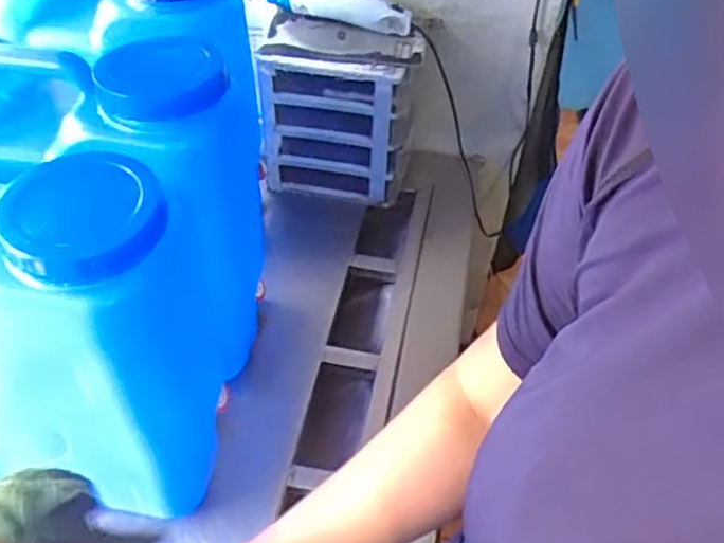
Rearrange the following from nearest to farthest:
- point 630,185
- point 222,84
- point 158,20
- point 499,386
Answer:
1. point 630,185
2. point 499,386
3. point 222,84
4. point 158,20

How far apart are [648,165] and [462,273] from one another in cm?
86.6

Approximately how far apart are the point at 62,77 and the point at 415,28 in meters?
0.528

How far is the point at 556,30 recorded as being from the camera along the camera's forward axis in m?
0.982

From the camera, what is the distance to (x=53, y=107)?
2.163 feet

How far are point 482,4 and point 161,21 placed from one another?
0.455 m

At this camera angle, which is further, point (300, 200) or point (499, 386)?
point (300, 200)

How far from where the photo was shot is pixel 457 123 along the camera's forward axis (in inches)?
42.55

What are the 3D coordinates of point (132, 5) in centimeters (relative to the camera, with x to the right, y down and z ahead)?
(-26.6, -30.8, 76.4)

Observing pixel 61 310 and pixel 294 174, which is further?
pixel 294 174

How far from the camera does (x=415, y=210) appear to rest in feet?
3.627

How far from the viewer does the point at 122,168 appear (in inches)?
21.05

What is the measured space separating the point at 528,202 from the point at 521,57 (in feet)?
1.108

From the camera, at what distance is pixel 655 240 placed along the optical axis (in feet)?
0.794

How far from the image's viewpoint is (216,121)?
634 mm

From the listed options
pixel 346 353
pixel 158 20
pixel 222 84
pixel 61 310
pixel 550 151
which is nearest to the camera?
pixel 61 310

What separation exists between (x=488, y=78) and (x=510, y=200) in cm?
29.3

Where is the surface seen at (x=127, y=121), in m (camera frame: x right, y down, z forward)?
(-0.212, -0.136, 0.603)

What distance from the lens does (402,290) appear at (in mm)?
1024

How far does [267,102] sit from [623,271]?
0.800 meters

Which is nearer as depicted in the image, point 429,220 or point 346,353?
point 346,353

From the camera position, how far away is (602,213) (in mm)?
267

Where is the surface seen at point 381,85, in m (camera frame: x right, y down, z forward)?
(0.028, -0.263, 0.929)
